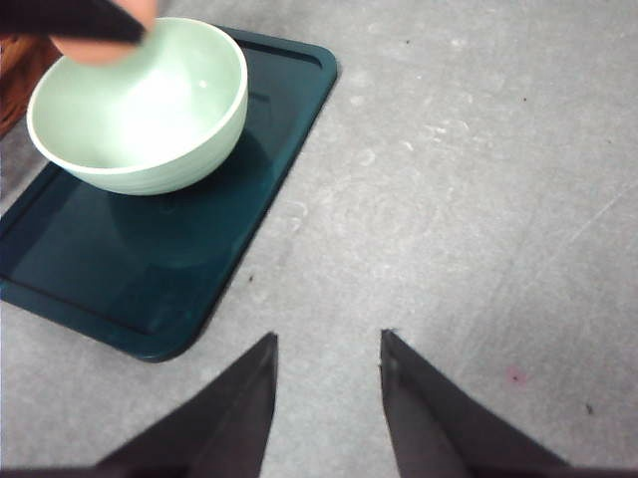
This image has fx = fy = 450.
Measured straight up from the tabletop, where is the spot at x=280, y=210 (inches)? about 0 inches
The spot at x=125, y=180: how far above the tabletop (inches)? about 2 inches
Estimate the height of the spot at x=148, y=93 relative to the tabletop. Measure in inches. about 1 inch
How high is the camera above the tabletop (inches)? about 10 inches
